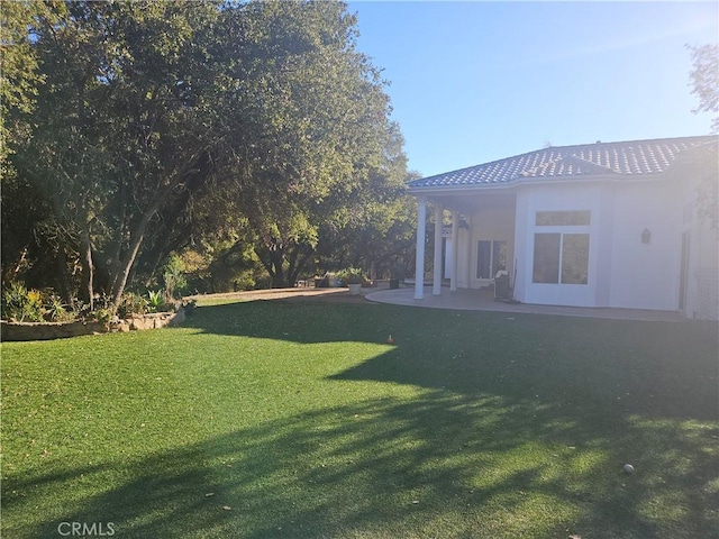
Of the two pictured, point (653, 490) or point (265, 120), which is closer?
point (653, 490)

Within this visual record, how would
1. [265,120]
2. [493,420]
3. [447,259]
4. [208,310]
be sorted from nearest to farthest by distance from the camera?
[493,420] < [265,120] < [208,310] < [447,259]

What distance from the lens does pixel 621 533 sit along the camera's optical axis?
2.94 m

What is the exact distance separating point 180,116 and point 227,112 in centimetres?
117

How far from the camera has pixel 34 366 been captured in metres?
7.14

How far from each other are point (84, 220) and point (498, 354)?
29.3 ft

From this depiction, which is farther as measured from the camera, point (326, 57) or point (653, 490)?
point (326, 57)

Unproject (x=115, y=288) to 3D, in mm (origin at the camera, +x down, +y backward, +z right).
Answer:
(439, -11477, -5781)

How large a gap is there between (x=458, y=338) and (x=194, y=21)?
26.5 feet

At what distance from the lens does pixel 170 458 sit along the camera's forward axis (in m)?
3.96

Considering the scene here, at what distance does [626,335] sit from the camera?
9.70 meters

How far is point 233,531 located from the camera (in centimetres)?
295

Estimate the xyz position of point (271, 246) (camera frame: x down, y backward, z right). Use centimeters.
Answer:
(-142, -2981, -542)

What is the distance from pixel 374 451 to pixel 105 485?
2.05 metres

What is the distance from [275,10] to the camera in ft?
33.1

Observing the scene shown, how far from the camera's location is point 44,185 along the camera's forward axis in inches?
380

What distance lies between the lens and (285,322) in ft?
39.8

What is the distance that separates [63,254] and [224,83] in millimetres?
6204

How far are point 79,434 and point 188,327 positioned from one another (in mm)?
7008

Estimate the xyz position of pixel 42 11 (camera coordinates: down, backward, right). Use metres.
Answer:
(-4.20, -7.90, -5.17)

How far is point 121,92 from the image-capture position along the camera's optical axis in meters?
9.69

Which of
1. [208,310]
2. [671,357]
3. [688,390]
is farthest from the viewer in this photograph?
[208,310]

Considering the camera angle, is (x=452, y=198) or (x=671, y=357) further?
(x=452, y=198)
